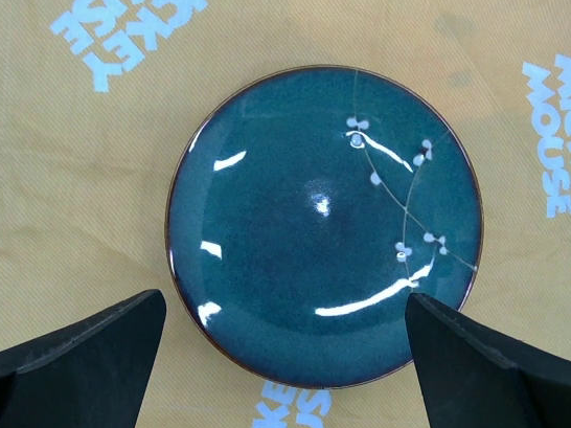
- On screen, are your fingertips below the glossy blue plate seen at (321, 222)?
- yes
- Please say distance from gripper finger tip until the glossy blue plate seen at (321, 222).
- 146 millimetres
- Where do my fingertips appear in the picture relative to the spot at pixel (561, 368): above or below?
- above
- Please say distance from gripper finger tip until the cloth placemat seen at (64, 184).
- 200 millimetres
